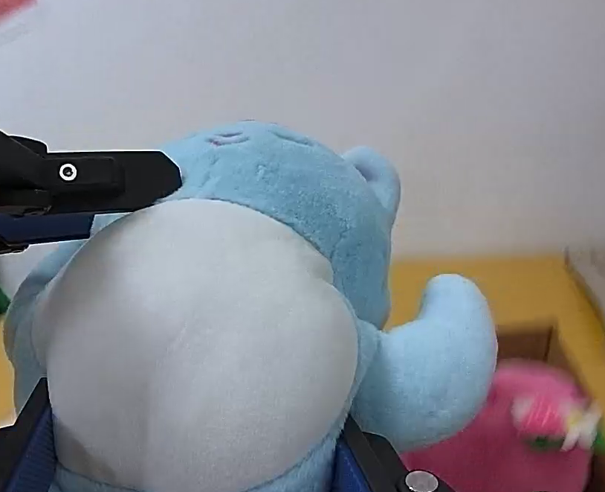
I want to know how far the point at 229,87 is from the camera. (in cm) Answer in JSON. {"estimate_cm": 84.2}
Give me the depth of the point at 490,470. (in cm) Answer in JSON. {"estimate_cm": 22.7}
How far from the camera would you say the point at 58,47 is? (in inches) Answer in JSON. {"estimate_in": 34.4}
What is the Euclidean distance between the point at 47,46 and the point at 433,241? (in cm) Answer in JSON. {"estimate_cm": 94.6}
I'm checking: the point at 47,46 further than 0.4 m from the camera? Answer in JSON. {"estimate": true}
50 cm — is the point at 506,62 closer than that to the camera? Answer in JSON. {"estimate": false}
